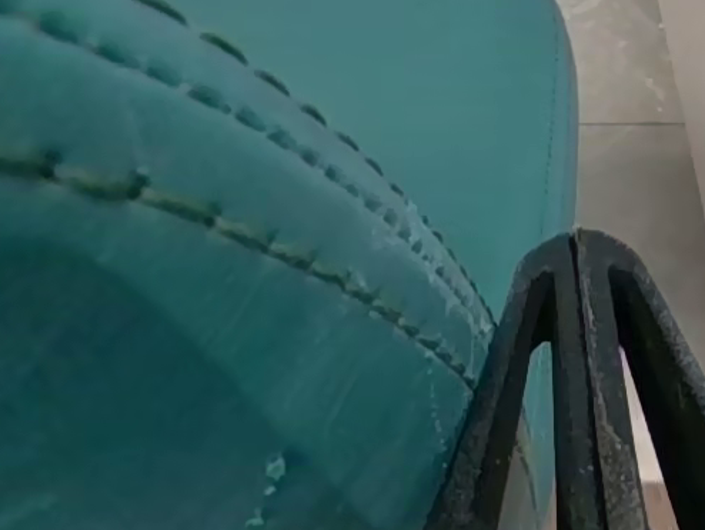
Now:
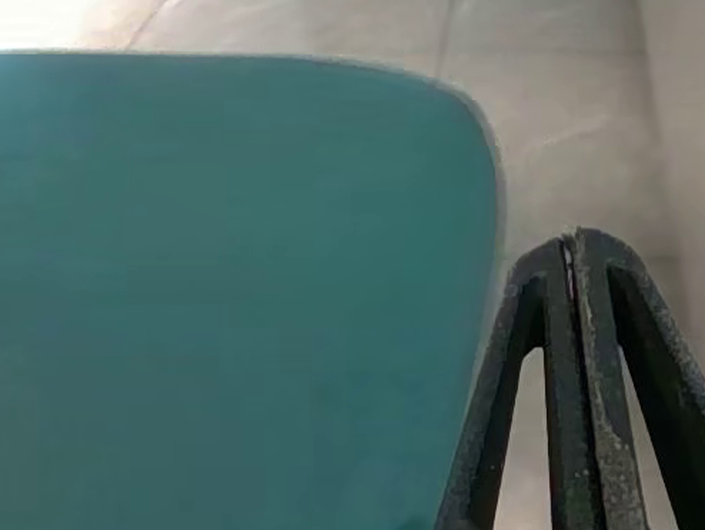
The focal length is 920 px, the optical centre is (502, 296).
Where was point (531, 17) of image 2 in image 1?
out of view
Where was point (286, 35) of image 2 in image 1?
out of view
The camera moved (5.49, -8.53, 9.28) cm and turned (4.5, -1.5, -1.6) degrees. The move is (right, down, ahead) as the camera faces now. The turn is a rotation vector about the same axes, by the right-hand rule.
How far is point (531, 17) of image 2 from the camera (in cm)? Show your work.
Same point in image 1: out of view, so can't triangulate
Depth ≈ 173.3 cm
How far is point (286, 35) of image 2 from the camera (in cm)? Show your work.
Same point in image 1: out of view, so can't triangulate
Depth ≈ 172.7 cm
